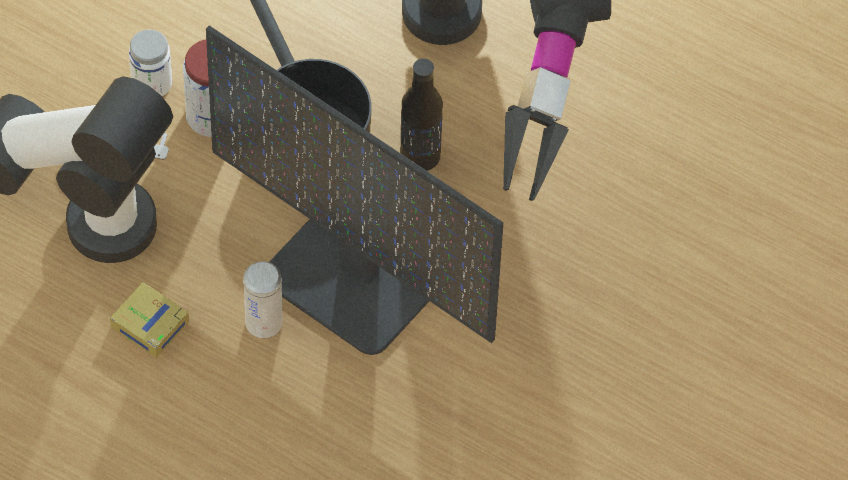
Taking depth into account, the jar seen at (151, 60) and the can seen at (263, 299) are 0.45 metres apart.
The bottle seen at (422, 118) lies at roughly 5.28 metres from the camera.
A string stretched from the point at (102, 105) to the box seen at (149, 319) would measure 0.35 metres.
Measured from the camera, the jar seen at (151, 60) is 5.37 metres away.
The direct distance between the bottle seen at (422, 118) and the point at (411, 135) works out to 0.05 metres.
